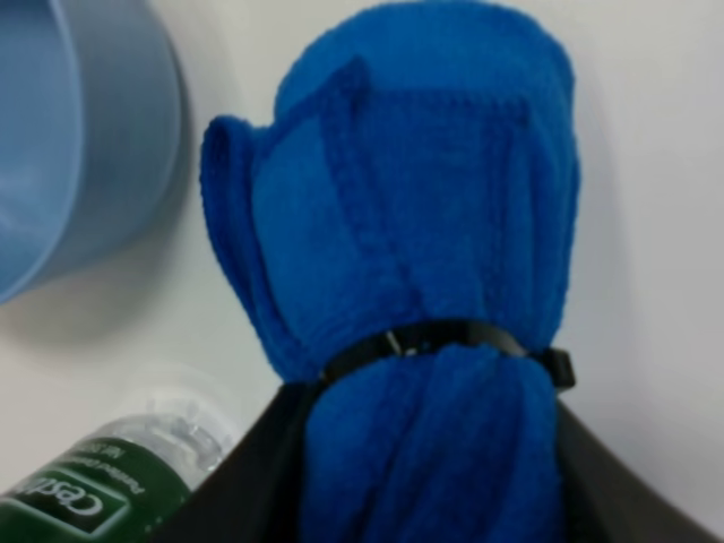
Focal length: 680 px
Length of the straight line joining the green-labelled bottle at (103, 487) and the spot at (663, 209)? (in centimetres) 15.7 centimetres
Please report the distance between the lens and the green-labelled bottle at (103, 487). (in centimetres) 17.7 centimetres
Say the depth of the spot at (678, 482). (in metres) 0.174 metres
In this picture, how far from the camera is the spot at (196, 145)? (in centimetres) 20.1 centimetres
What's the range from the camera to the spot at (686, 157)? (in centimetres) 16.7 centimetres
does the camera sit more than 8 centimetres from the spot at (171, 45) yes
